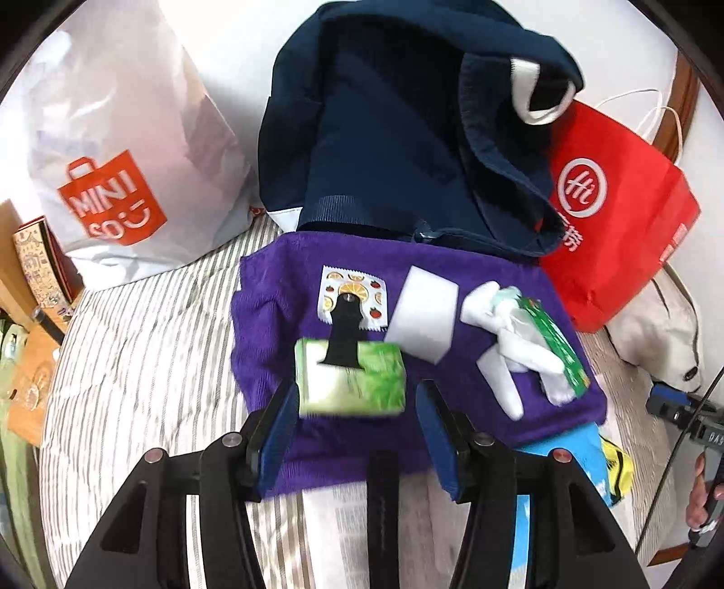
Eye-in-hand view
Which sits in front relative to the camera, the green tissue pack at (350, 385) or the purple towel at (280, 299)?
The green tissue pack
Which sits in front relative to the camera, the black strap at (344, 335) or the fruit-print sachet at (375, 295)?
The black strap
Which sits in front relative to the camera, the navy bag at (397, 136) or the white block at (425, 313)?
The white block
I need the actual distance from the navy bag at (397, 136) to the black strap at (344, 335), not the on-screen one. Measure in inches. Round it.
Approx. 9 inches
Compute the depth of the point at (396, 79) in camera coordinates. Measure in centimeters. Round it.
Approx. 21 centimeters
